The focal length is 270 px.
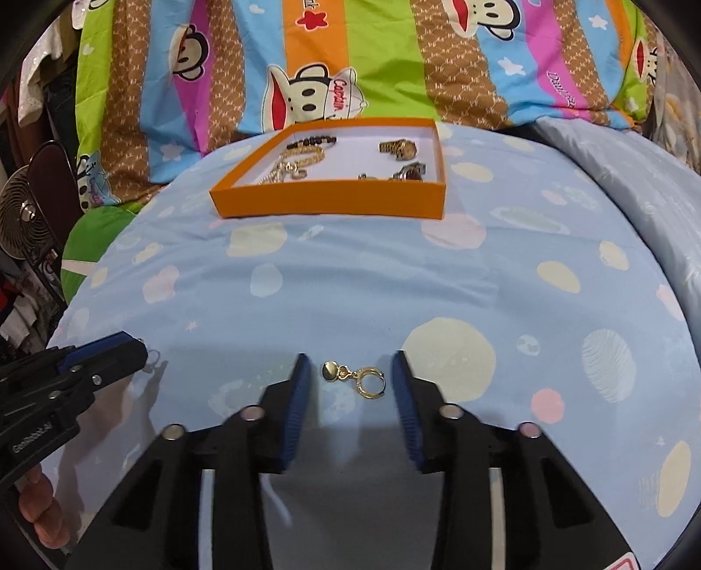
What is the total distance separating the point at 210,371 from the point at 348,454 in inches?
3.47

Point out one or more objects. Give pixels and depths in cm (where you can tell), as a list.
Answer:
- orange tray (329,200): 20.3 cm
- dark bead bracelet (313,141)
- striped cartoon blanket (351,53)
- gold earring (357,379): 12.3 cm

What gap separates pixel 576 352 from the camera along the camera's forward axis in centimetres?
10.9

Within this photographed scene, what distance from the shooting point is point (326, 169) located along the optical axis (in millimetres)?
275

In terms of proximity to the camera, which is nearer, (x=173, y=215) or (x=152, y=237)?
(x=152, y=237)

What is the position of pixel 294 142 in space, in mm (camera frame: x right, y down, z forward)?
(-83, -219, 340)

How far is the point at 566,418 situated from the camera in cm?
9.0

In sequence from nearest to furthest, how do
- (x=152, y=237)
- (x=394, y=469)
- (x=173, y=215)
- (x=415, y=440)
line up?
(x=415, y=440), (x=394, y=469), (x=152, y=237), (x=173, y=215)

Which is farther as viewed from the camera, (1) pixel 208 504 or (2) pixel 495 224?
(2) pixel 495 224

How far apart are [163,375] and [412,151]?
12.18 inches

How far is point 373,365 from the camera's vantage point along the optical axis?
12.7 centimetres

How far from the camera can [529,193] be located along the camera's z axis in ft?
0.692

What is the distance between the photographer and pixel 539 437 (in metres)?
0.058

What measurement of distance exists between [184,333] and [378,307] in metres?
0.127

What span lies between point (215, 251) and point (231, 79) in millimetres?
563

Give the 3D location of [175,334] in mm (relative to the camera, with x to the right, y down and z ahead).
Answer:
(-119, 27, 154)

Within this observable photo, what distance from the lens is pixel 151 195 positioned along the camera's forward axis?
48.3cm

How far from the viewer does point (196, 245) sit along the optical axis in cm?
21.6
